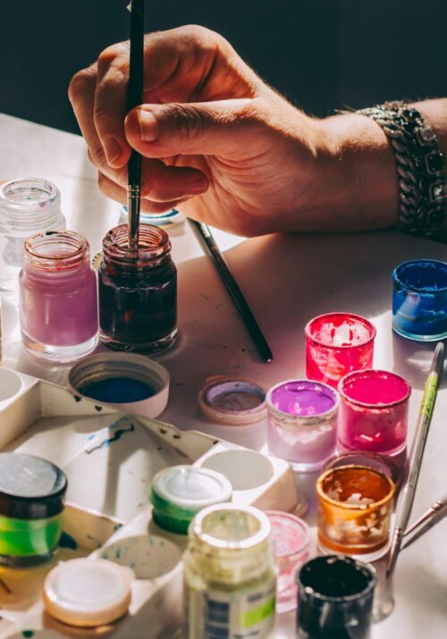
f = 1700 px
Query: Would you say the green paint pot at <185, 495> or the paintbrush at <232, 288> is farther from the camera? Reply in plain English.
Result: Between the green paint pot at <185, 495> and the paintbrush at <232, 288>, the one lying at greater depth is the paintbrush.
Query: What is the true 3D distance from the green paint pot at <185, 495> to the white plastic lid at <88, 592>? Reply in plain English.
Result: The segment joining the green paint pot at <185, 495> and the white plastic lid at <88, 592> has a length of 58 millimetres.
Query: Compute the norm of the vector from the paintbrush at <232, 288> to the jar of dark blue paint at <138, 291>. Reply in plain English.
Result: The distance from the paintbrush at <232, 288> to the jar of dark blue paint at <138, 291> is 76 millimetres.
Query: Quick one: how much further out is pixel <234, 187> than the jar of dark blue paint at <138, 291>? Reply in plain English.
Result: How much farther pixel <234, 187> is than the jar of dark blue paint at <138, 291> from the camera: 124 millimetres.
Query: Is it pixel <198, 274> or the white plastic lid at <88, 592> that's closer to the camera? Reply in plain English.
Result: Of the white plastic lid at <88, 592> and pixel <198, 274>, the one nearer the lens is the white plastic lid at <88, 592>.
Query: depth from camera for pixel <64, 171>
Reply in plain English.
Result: The range from the camera to pixel <64, 171> is 969 millimetres.
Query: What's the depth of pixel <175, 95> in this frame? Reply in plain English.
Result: The camera is separated from pixel <175, 95> by 902 millimetres.
